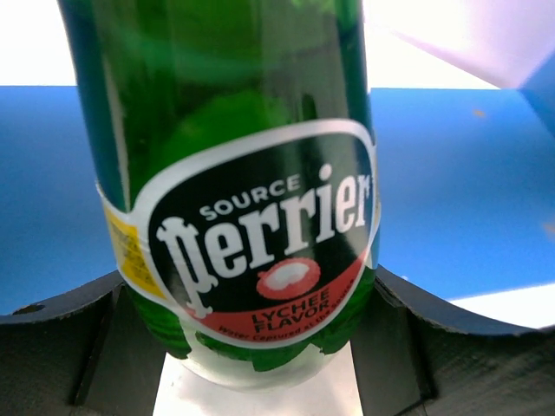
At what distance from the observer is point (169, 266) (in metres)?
0.07

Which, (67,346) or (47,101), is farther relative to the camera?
(47,101)

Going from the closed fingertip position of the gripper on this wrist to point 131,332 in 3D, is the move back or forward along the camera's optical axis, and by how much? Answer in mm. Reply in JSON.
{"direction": "back", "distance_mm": 54}

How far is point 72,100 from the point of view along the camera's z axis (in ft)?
0.85

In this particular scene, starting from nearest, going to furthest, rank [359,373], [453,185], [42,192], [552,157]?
1. [359,373]
2. [42,192]
3. [453,185]
4. [552,157]

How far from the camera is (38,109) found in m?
0.25

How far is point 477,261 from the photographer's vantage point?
245 mm

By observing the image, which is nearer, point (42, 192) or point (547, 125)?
point (42, 192)

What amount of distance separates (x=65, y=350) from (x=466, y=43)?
448 mm

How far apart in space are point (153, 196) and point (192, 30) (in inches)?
1.12

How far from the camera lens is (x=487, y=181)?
287mm

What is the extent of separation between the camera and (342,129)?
2.53 inches

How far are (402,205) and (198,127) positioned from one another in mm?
232

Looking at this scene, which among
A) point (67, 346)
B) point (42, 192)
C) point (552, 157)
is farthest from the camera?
point (552, 157)

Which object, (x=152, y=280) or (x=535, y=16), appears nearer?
(x=152, y=280)

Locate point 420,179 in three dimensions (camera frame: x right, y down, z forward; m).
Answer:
(0.118, -0.025, 0.276)

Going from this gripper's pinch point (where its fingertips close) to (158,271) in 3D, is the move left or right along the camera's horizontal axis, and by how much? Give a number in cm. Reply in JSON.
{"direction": "left", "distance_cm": 1.8}

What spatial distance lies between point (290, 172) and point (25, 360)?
0.06 m

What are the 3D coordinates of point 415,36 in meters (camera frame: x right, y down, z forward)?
(0.162, -0.201, 0.389)

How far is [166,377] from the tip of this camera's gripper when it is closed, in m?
0.10

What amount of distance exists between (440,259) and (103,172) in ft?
0.77

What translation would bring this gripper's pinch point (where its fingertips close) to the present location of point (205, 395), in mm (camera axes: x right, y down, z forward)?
(-32, 82, 32)

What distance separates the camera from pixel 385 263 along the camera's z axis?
0.23 m

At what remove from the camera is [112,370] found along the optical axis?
85 mm

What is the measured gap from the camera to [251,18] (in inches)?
2.00

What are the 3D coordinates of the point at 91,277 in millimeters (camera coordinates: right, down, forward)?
(-107, 39, 195)
